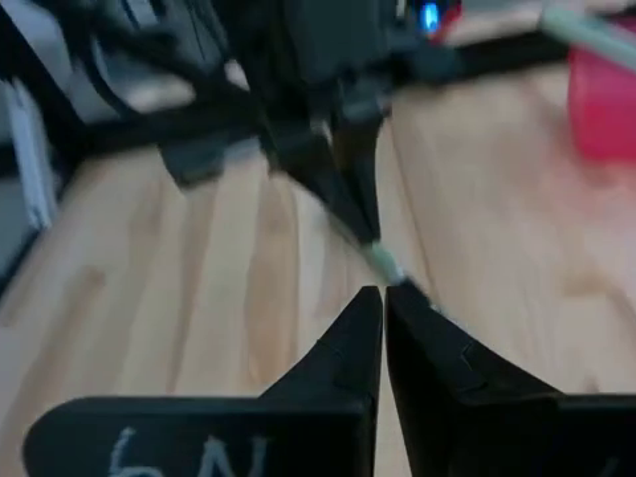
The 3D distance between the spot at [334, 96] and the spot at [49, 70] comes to 40 centimetres.
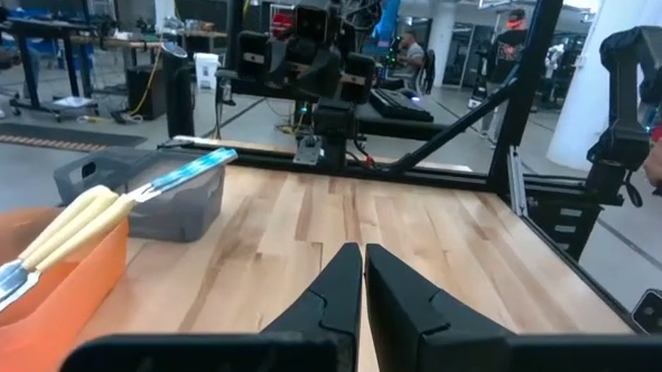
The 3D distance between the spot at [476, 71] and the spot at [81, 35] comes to 465 centimetres.
